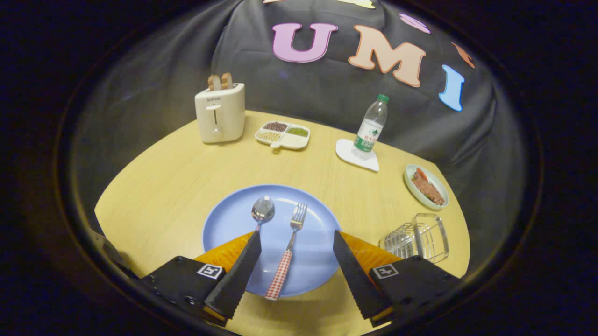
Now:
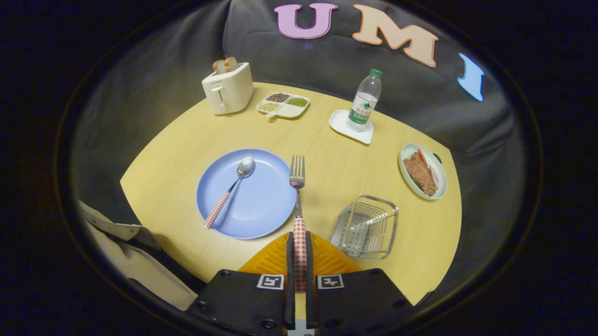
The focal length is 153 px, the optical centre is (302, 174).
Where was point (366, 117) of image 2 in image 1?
[372, 145]
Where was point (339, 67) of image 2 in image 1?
[332, 95]
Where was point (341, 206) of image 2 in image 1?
[378, 234]
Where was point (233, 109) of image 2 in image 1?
[228, 136]
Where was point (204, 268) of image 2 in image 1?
[240, 330]
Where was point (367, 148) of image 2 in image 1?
[377, 175]
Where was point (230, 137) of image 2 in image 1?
[230, 169]
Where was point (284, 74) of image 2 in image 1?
[273, 103]
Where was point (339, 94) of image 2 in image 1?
[332, 124]
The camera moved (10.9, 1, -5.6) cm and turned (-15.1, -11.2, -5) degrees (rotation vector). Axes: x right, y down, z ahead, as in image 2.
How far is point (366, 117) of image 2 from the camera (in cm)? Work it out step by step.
In image 1: (372, 145)
Lens distortion: too large to triangulate
Depth by eye ≈ 38.0 cm
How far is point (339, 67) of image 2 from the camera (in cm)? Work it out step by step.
In image 1: (332, 95)
Lens distortion: too large to triangulate
Depth by eye ≈ 45.9 cm
